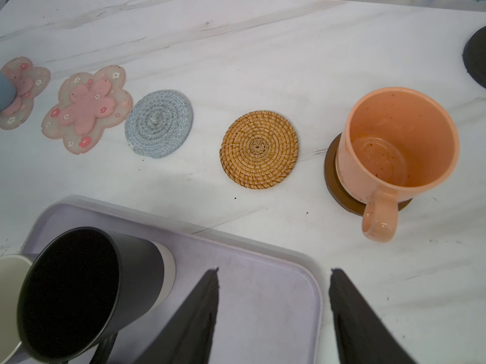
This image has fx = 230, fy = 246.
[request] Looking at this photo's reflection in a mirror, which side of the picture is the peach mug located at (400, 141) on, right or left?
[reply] left
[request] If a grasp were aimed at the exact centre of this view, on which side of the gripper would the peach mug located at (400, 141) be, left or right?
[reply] right
